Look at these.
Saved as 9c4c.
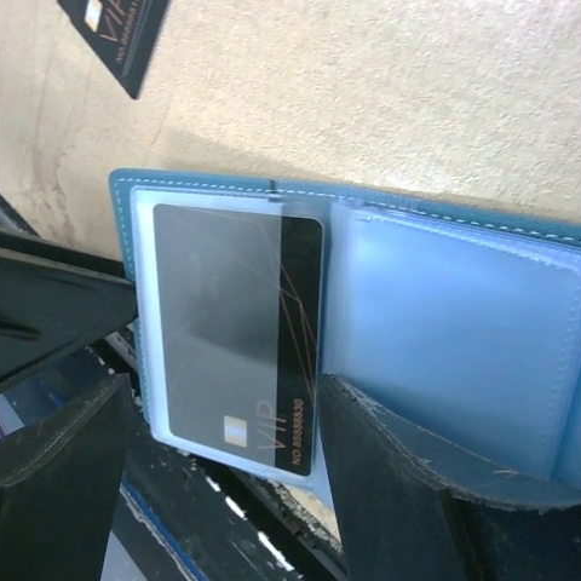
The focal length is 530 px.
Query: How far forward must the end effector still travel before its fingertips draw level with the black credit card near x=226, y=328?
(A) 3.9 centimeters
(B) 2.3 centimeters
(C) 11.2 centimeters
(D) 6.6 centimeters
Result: (B) 2.3 centimeters
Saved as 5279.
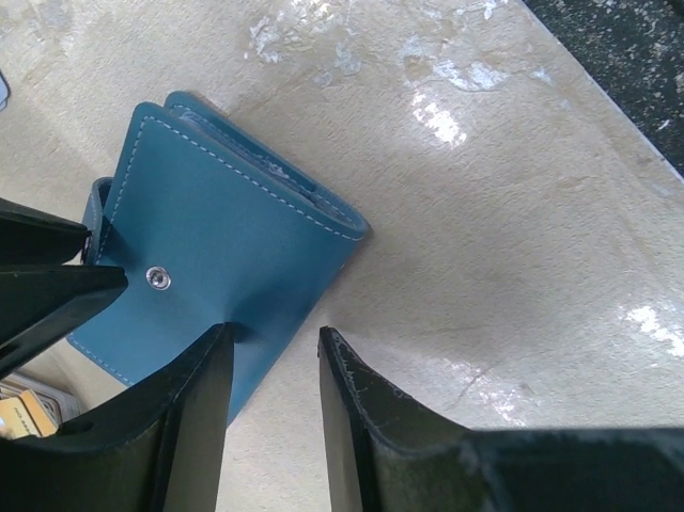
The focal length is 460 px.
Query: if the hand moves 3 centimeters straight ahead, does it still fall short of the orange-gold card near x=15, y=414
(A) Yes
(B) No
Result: (B) No
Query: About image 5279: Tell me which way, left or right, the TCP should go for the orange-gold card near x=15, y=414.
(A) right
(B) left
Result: (B) left
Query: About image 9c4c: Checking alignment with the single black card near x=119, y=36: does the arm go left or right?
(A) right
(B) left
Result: (B) left
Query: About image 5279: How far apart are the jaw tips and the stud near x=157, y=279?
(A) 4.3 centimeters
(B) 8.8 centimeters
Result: (A) 4.3 centimeters
